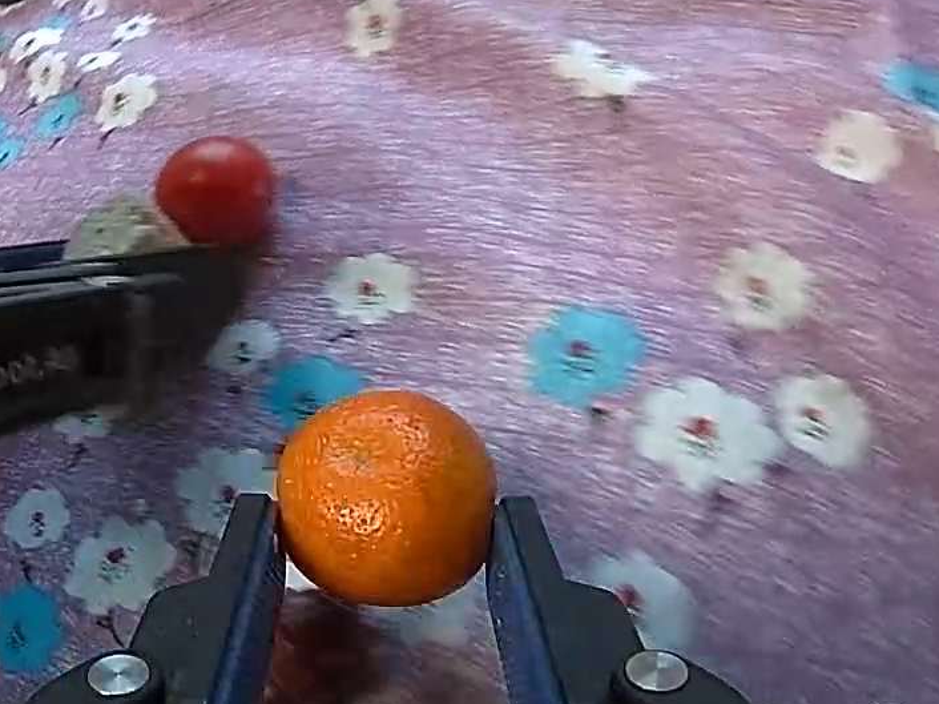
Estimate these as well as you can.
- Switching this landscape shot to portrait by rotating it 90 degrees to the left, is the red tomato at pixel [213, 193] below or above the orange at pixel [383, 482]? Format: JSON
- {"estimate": "below"}
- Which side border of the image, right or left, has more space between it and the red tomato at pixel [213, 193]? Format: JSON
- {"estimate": "right"}
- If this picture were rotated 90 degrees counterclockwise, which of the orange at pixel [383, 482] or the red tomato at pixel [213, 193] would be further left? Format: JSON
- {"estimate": "the red tomato"}
